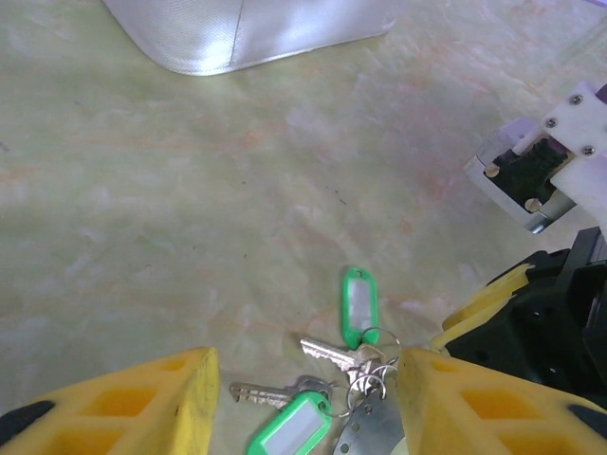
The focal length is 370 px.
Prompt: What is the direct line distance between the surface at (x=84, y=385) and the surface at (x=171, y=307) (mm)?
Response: 119

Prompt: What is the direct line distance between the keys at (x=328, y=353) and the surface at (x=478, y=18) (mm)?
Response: 430

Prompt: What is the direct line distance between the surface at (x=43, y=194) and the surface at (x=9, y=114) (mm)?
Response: 51

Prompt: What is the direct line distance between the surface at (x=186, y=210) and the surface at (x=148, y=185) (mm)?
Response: 25

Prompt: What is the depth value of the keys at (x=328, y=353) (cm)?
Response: 20.4

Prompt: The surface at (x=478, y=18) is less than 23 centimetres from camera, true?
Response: No

